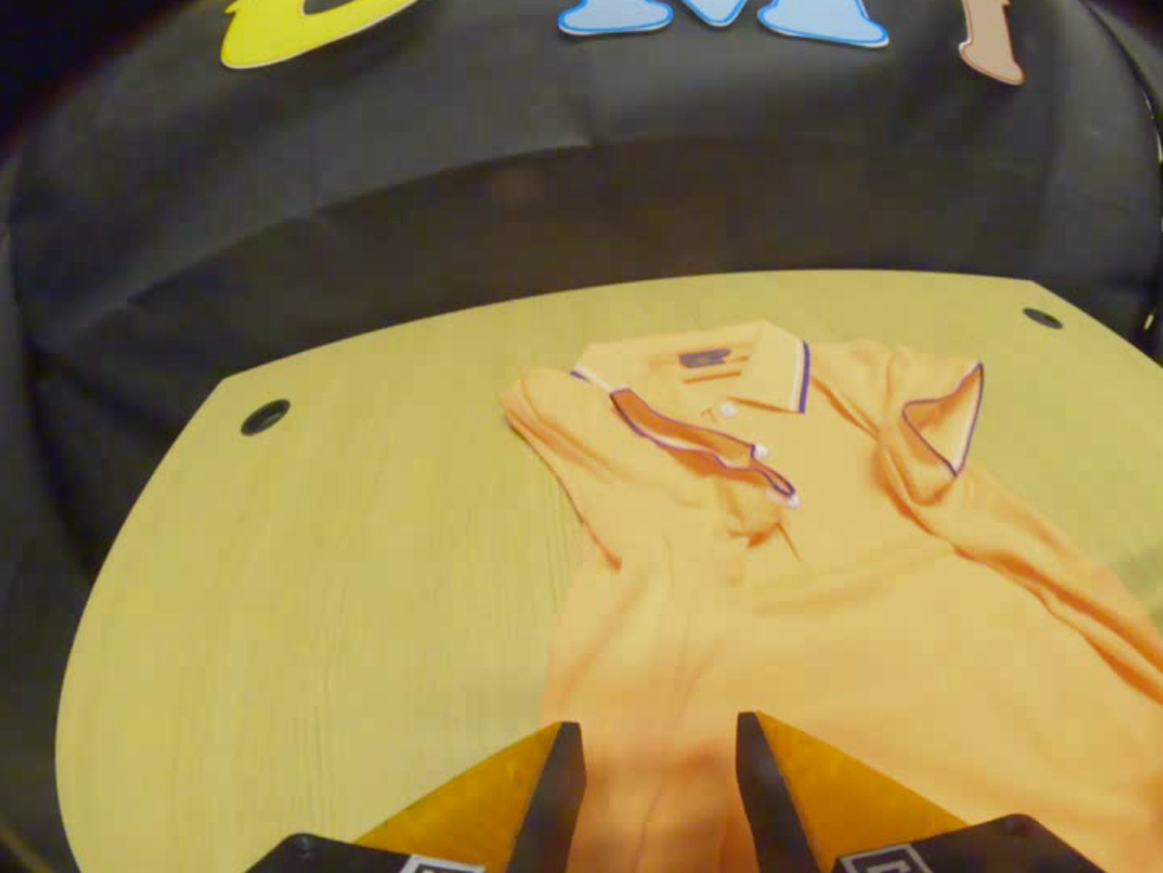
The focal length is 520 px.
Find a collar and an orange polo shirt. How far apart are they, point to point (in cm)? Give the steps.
Collar: at (658, 364), depth: about 40.0 cm
Orange polo shirt: at (825, 583), depth: about 23.2 cm
Offset across the image: about 18.6 cm
Depth offset = 40.0 - 23.2 = 16.8 cm
Total distance = sqrt(offset across the image^2 + depth offset^2) = sqrt(18.6^2 + 16.8^2) = 25.1 cm
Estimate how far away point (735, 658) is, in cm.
20.6
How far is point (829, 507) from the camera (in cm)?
27.2
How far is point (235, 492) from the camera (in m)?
0.337
